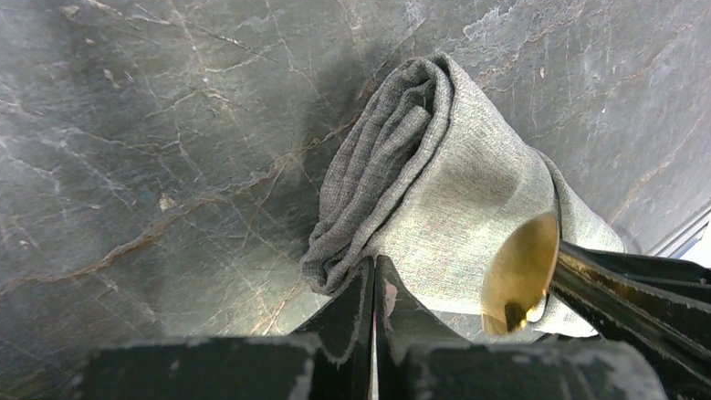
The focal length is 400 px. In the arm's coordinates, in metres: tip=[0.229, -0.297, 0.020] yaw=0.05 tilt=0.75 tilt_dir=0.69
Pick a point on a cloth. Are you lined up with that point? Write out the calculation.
Cloth: at (439, 181)
Where the gripper would land if lowered vertically: (355, 250)
Offset right in the image ≈ 0.018 m
Offset up in the image ≈ 0.033 m
Image right, in the arm's axes = (cos(yaw), sin(yaw)) = (cos(0.05), sin(0.05)) = (0.999, 0.050)
Image up, in the arm's axes = (-sin(yaw), cos(yaw)) = (-0.050, 0.999)
Move = offset right × image right + offset up × image up = 0.018 × (0.999, 0.050) + 0.033 × (-0.050, 0.999) = (0.016, 0.034) m
New position = tip + move = (0.229, -0.297) + (0.016, 0.034) = (0.245, -0.263) m
Distance to move = √(0.016² + 0.034²) = 0.038 m
Lined up (within 0.02 m)? 0.038 ≥ 0.02, so no
